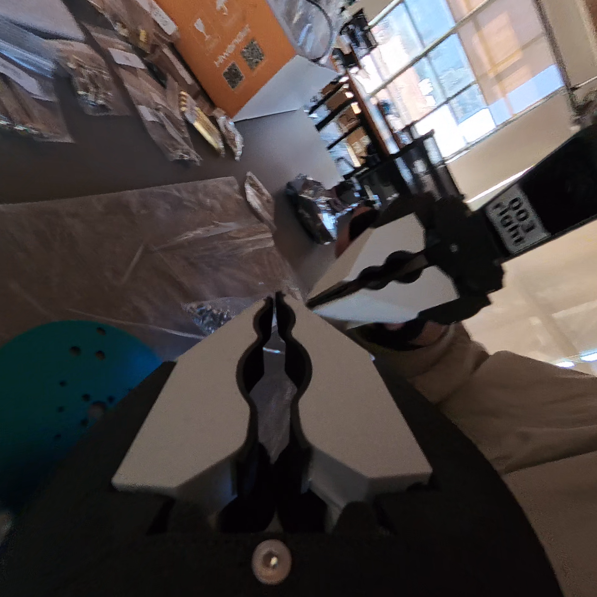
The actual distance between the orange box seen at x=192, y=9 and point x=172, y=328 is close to 29.2 centimetres.
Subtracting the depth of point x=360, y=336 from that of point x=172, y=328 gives -17.7 centimetres.
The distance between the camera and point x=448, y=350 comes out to 37.1 centimetres.
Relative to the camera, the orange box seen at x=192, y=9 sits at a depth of 30.8 centimetres.
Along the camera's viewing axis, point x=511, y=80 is 527.7 centimetres out.
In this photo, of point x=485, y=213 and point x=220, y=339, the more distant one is point x=485, y=213.
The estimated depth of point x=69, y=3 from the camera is 22.7 centimetres.
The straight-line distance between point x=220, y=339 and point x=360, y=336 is 26.9 centimetres.
